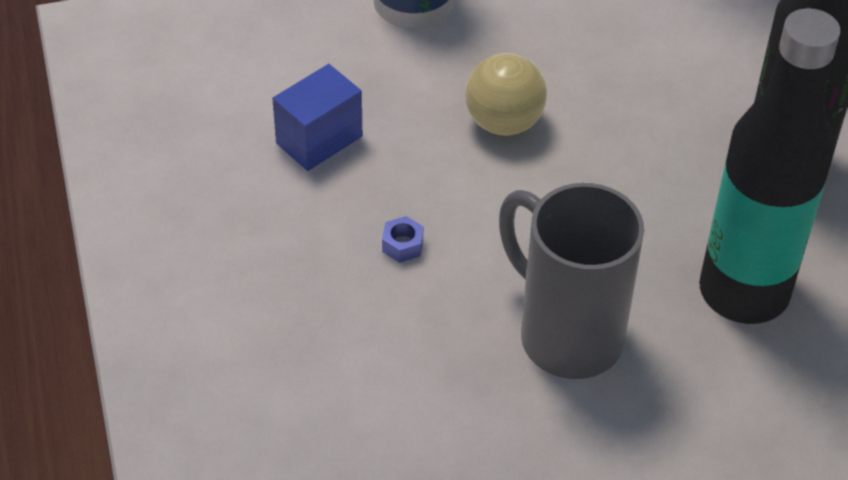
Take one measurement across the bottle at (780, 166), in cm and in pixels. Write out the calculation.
True size ≈ 5.8 cm
Endpoints: (728, 152), (825, 179)
Apparent size = √((825 − 728)² + (179 − 152)²) = 101 px
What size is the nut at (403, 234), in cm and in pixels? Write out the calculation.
True size ≈ 3.0 cm
Endpoints: (403, 217), (403, 261)
Apparent size = 261 − 217 = 44 px
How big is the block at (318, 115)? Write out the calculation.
True size ≈ 7.2 cm
Endpoints: (276, 143), (360, 89)
Apparent size = √((360 − 276)² + (143 − 89)²) = 100 px
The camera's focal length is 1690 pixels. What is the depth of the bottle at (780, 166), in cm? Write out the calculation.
Depth = focal length × true size ÷ apparent size = 1690 × 5.8 ÷ 101 = 97.0 cm
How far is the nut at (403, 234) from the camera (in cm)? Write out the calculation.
Depth = focal length × true size ÷ apparent size = 1690 × 3.0 ÷ 44 = 115.2 cm
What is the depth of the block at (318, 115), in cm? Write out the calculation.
Depth = focal length × true size ÷ apparent size = 1690 × 7.2 ÷ 100 = 121.7 cm
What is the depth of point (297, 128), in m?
1.139
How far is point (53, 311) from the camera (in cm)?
216.9
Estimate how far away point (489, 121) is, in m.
1.157
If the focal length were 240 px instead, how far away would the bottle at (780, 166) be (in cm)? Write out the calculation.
Depth = focal length × true size ÷ apparent size = 240 × 5.8 ÷ 101 = 13.8 cm
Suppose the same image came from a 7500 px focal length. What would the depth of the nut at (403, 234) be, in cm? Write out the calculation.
Depth = focal length × true size ÷ apparent size = 7500 × 3.0 ÷ 44 = 511.4 cm
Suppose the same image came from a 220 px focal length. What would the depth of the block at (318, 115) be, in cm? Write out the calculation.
Depth = focal length × true size ÷ apparent size = 220 × 7.2 ÷ 100 = 15.8 cm
